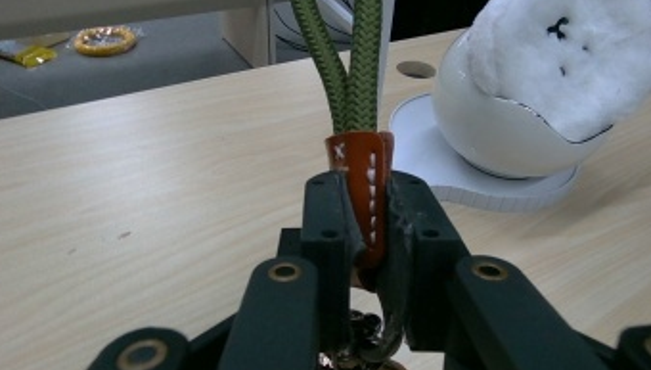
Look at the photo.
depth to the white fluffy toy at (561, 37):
28.5 centimetres
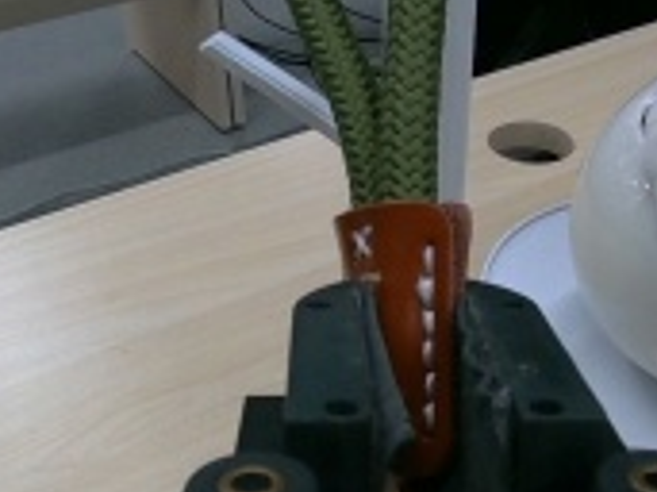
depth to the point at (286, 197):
44.9 centimetres
